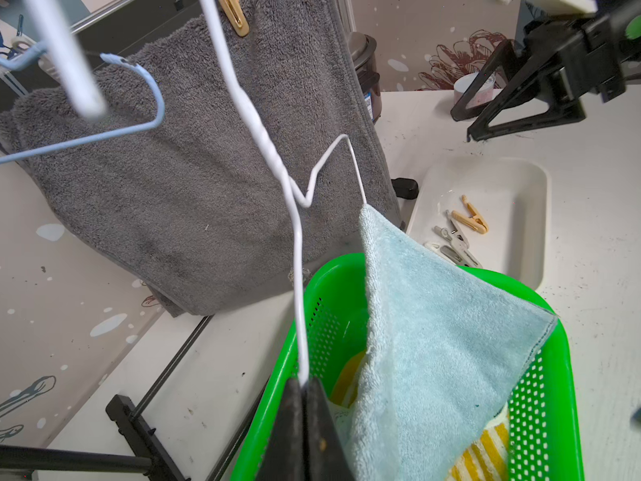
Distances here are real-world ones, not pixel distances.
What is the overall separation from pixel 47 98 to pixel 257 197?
22.8cm

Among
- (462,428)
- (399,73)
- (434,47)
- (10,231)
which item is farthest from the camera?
(399,73)

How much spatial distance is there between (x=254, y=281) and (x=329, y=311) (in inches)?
5.69

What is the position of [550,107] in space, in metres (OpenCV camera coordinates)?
(0.200, -0.109, 0.249)

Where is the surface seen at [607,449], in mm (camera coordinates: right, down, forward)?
(273, 187, 283)

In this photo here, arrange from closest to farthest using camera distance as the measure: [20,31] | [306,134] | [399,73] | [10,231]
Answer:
[306,134], [20,31], [10,231], [399,73]

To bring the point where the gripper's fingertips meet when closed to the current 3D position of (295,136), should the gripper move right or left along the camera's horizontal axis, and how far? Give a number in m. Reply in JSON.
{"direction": "left", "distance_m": 0.024}

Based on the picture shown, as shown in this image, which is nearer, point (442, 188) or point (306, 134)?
point (306, 134)

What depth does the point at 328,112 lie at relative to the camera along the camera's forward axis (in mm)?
311

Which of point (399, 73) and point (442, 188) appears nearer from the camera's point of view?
point (442, 188)

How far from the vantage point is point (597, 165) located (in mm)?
465

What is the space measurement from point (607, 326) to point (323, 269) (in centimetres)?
33.6

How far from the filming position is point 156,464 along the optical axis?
366 mm

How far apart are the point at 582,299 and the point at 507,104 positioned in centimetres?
26.3

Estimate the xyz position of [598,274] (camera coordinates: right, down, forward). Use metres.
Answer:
(0.354, 0.040, 0.373)

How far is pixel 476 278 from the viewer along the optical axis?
0.272 metres

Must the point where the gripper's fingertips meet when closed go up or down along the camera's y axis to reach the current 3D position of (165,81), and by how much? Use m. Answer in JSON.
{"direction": "up", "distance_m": 0.194}

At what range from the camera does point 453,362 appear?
28.4 cm

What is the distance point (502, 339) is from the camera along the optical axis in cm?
27.7

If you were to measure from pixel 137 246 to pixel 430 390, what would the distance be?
0.380 metres

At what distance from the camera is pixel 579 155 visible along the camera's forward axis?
485mm

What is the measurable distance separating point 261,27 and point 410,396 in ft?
1.130

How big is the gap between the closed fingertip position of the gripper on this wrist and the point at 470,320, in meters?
0.239

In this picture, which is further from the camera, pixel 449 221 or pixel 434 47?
pixel 434 47

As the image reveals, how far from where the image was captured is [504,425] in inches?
10.54

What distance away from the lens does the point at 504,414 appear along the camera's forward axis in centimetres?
27.0

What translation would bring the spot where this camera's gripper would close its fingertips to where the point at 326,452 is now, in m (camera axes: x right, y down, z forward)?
(0.008, -0.002, -0.031)
